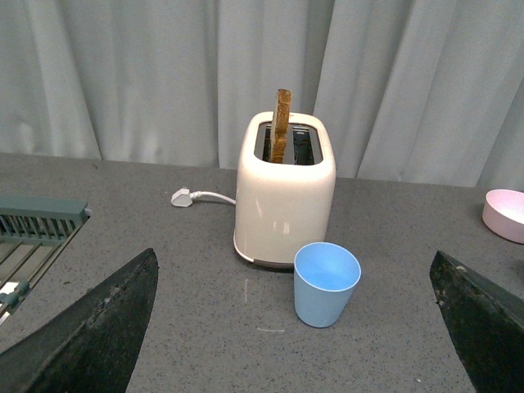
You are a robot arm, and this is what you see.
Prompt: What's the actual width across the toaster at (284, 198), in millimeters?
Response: Approx. 123 millimeters

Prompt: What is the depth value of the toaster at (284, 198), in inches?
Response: Approx. 16.0 inches

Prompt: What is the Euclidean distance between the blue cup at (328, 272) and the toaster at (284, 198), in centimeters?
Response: Approx. 11.5 centimeters

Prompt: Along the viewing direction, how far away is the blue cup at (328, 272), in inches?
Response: Approx. 16.8 inches

